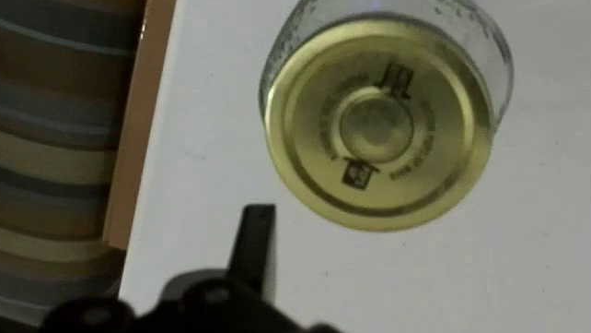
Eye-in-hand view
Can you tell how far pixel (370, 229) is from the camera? Relative to the camera, pixel (370, 229) sits at a depth of 19.7 cm.
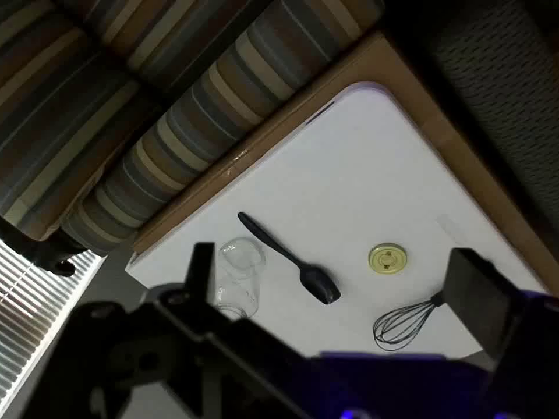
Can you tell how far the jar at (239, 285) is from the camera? Relative to the camera, the jar at (239, 285) sits at a depth of 70.0 cm.
